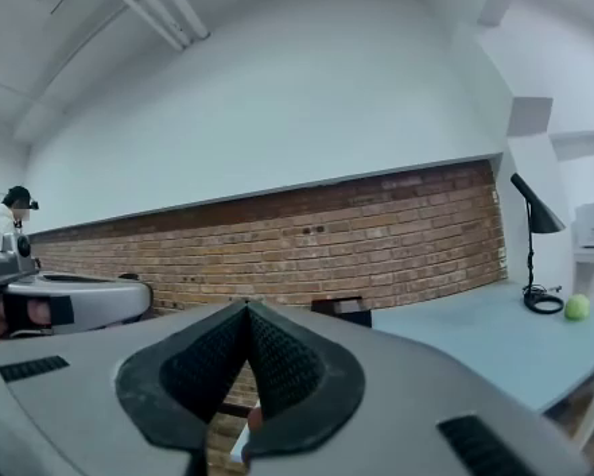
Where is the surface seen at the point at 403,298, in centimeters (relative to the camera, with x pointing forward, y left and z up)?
(102.7, -54.3, -31.4)

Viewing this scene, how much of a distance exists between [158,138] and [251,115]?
685 millimetres

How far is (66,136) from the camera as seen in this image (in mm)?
1217

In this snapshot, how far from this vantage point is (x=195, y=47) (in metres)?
0.999

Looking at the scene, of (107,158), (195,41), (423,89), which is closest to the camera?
(423,89)

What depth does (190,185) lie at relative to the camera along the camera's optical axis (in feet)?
3.319

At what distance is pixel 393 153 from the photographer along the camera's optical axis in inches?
35.02

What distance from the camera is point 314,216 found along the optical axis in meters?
1.075

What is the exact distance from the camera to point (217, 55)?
3.212 feet

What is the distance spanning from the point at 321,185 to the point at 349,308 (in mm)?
613

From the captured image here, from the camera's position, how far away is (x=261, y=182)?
0.963 metres

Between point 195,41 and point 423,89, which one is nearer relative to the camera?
point 423,89

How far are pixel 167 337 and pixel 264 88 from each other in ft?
4.116

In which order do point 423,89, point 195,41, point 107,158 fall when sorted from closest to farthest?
point 423,89 < point 195,41 < point 107,158

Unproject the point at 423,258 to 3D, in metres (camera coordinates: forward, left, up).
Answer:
(1.015, -0.646, -0.117)

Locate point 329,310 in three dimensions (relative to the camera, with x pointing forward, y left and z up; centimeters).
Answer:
(91.9, -14.8, -32.2)

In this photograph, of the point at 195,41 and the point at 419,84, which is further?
the point at 195,41

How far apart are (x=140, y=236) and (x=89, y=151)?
42.60 inches

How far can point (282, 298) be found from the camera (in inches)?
43.14

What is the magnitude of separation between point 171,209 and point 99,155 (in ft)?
3.430

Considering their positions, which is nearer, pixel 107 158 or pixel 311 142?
pixel 311 142

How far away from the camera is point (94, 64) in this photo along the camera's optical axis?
93.6 cm

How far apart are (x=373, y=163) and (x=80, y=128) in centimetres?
276.1
